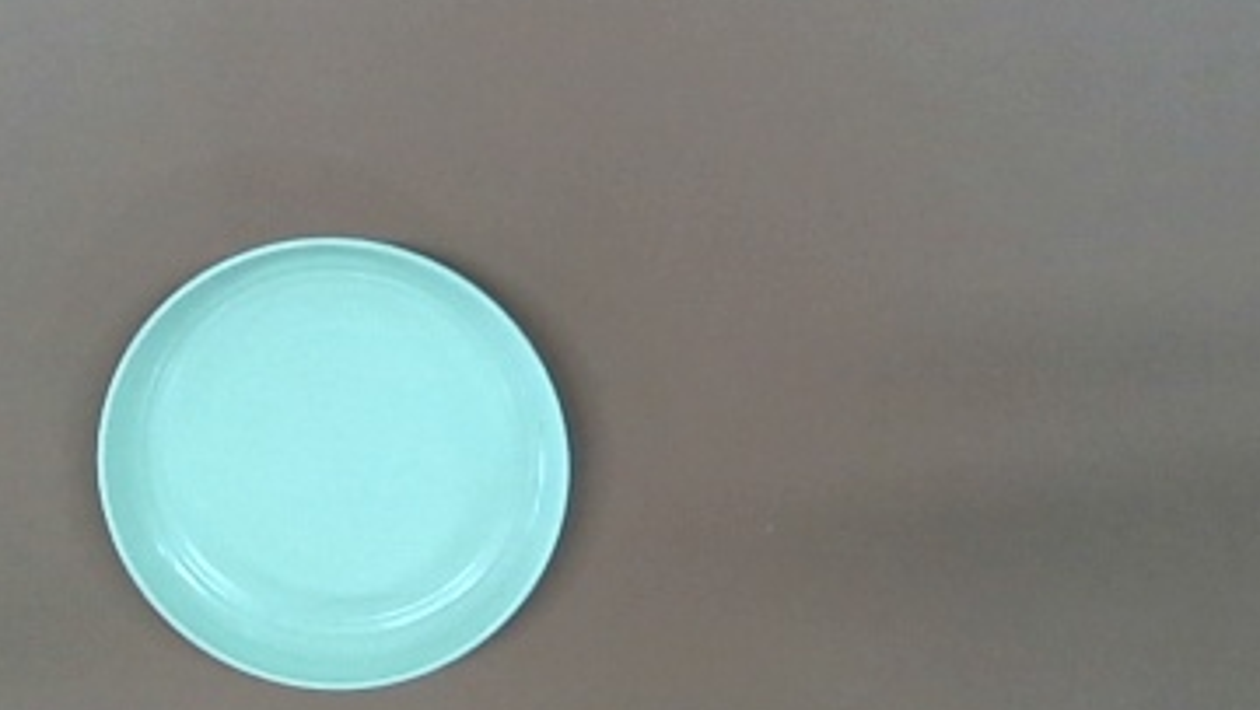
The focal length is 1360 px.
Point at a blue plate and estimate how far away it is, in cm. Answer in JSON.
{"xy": [330, 449], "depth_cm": 59.1}
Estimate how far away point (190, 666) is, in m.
0.617
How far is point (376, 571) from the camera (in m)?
0.602
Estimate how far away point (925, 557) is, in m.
0.602
